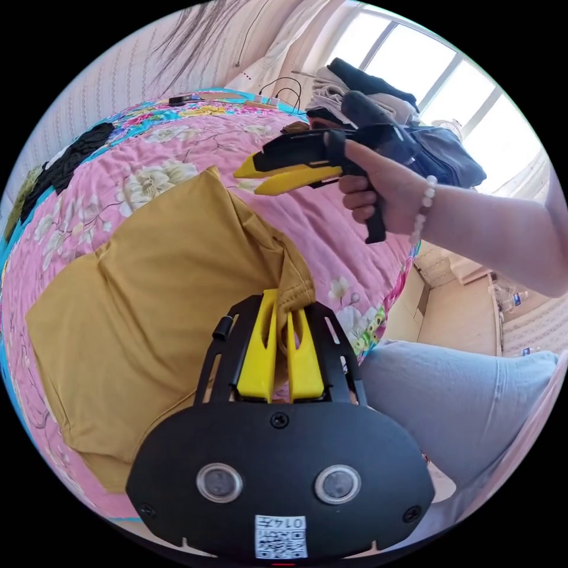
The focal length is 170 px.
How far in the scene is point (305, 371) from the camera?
0.223ft

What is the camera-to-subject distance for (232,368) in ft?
0.220

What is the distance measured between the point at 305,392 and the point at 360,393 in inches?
1.01

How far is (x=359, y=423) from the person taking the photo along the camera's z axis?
43 millimetres

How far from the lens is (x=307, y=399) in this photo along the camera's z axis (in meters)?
0.060

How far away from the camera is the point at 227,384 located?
0.061 meters

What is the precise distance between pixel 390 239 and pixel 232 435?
0.350m

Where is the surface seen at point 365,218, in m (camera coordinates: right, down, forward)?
(0.082, -0.074, 0.151)

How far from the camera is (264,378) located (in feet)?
0.212

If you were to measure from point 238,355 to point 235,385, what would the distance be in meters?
0.015

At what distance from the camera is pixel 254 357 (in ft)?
0.241

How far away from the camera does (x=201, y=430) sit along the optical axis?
40 millimetres

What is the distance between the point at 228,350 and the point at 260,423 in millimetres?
39

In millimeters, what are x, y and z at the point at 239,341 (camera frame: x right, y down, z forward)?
(-23, 26, 80)

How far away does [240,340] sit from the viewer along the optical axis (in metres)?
0.080

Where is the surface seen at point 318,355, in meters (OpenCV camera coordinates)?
(0.016, 0.031, 0.075)

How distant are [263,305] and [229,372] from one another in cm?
4.8
